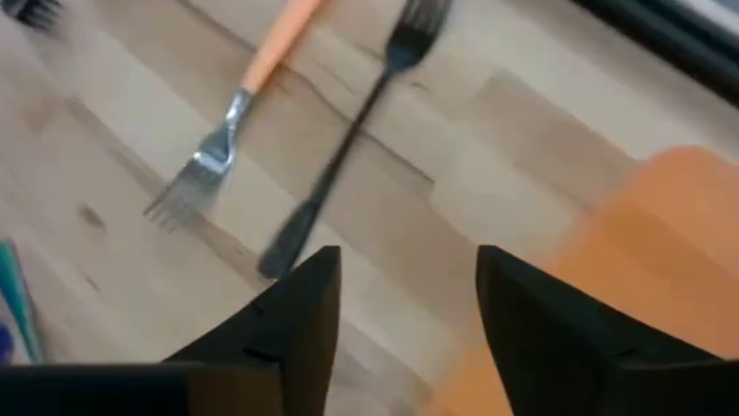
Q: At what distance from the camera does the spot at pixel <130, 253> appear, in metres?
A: 0.28 m
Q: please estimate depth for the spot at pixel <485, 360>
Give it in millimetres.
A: 240 mm
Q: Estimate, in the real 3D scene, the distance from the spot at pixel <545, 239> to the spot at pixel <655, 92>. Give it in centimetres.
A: 10 cm
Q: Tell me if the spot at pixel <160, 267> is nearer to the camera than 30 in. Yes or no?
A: yes
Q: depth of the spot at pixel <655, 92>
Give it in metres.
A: 0.24 m
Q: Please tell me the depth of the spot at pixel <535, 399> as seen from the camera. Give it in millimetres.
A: 80 mm
